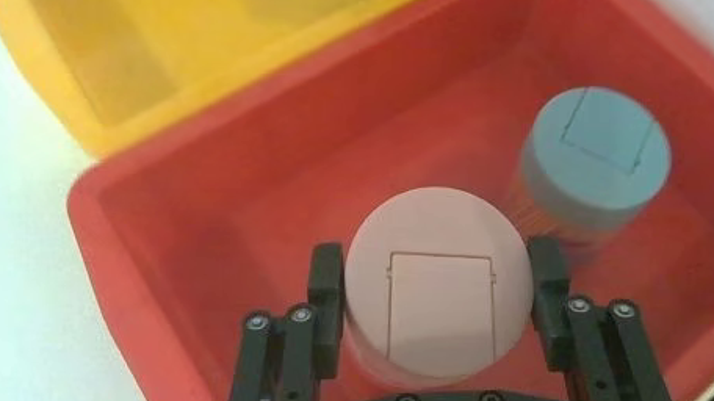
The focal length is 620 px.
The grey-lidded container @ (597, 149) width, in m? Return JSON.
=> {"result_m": 0.05}
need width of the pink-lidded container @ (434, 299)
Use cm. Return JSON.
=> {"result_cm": 5}
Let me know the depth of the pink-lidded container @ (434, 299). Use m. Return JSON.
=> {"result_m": 0.16}
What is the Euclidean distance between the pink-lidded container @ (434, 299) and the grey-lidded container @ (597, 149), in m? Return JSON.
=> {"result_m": 0.09}
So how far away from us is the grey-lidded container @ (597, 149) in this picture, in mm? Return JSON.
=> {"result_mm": 213}
